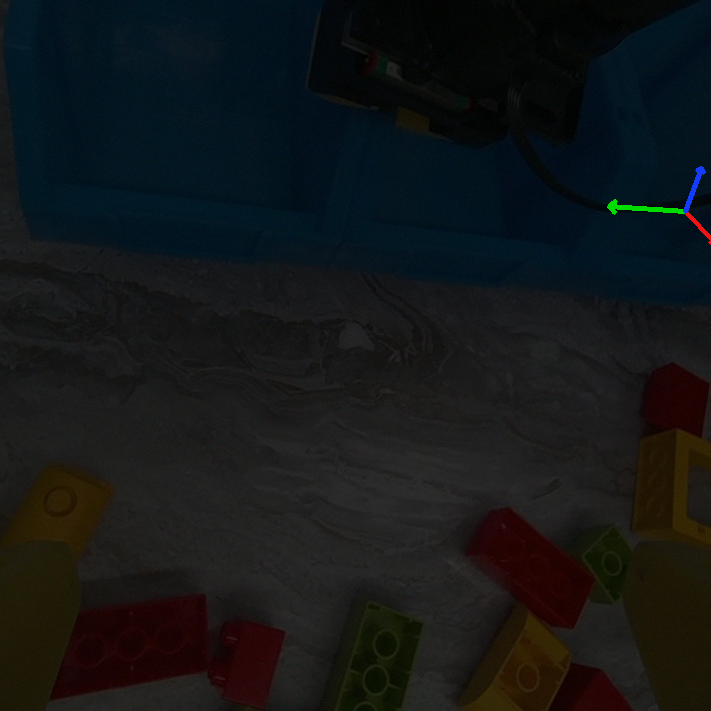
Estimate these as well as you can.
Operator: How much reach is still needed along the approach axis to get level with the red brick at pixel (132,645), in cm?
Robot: approximately 9.9 cm
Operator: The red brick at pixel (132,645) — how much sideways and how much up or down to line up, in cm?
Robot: 9.2 cm to the left, 14.5 cm down
